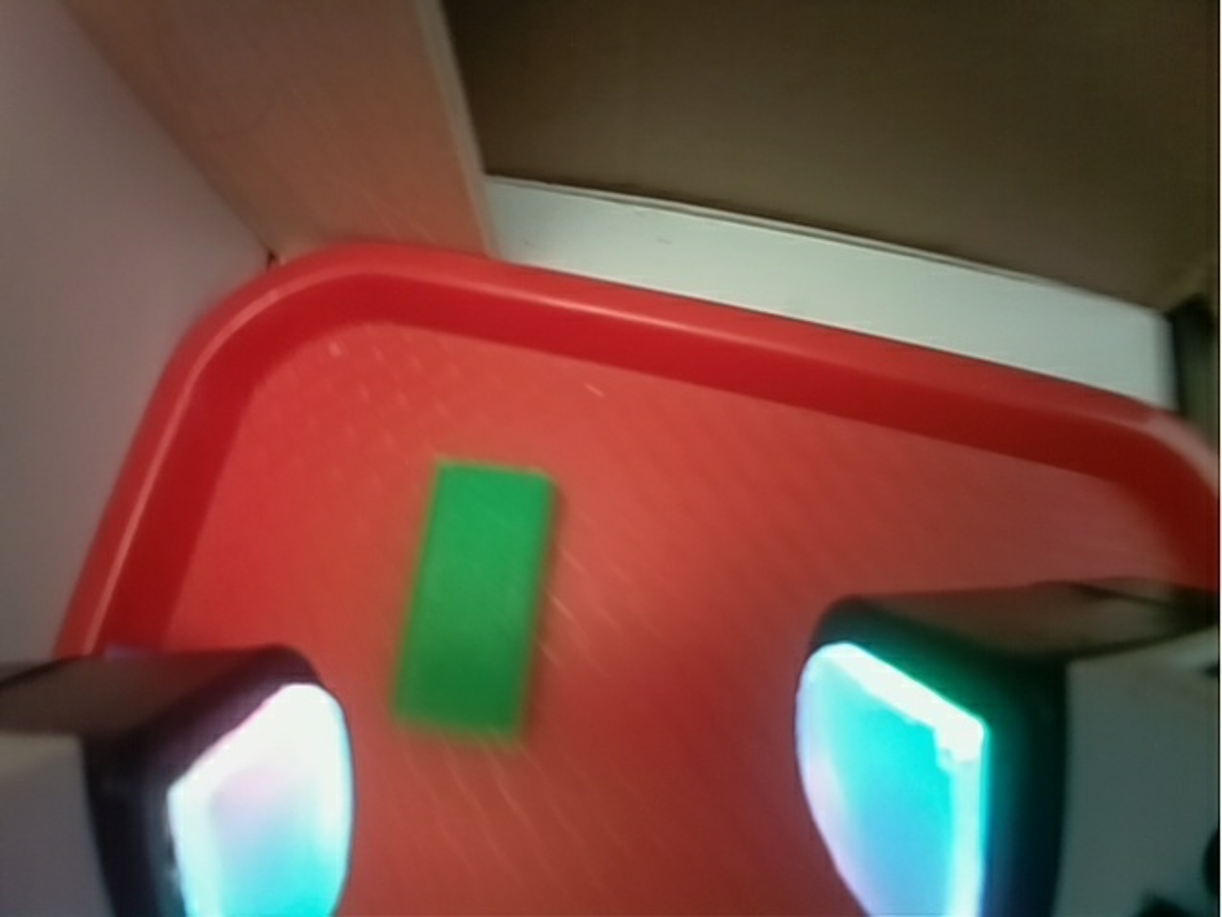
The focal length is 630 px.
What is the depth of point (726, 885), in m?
0.14
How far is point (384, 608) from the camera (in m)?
0.15
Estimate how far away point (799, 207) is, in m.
0.18
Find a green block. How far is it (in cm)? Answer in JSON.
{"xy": [468, 639], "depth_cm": 14.2}
